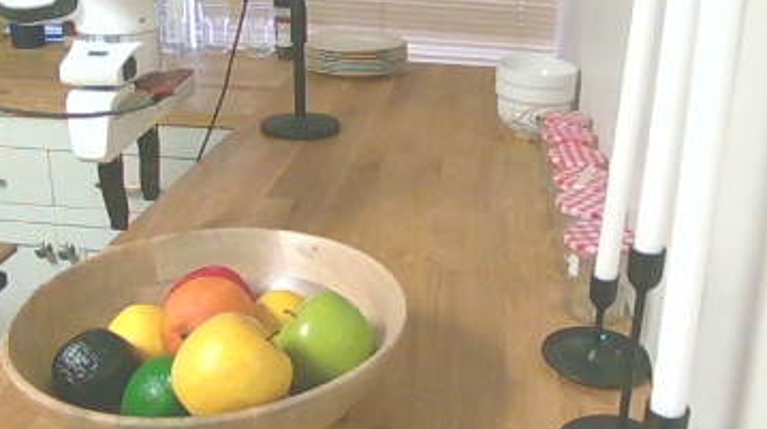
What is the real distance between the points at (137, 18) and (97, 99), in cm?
10.1
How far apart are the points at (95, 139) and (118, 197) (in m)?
0.094
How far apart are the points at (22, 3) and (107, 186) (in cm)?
21.0
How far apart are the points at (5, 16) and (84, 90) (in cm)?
11.7
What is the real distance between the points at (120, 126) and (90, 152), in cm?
4.9
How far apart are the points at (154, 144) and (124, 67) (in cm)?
16.6
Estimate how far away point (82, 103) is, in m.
0.854
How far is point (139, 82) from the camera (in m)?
0.923
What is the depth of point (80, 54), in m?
0.876
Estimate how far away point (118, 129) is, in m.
0.894
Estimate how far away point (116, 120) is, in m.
0.888
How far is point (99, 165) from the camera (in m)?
0.910
